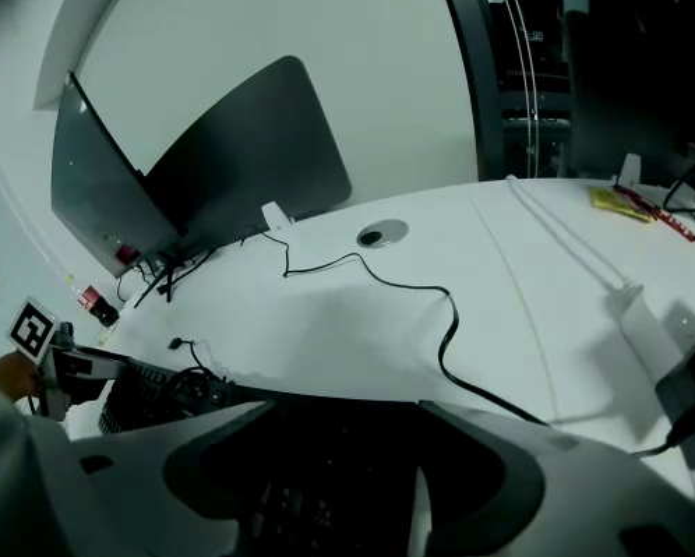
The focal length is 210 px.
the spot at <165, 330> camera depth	302 millimeters
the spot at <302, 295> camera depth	230 millimeters
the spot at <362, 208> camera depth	355 millimeters
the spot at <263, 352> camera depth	184 millimeters
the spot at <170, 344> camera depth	247 millimeters
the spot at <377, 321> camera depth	168 millimeters
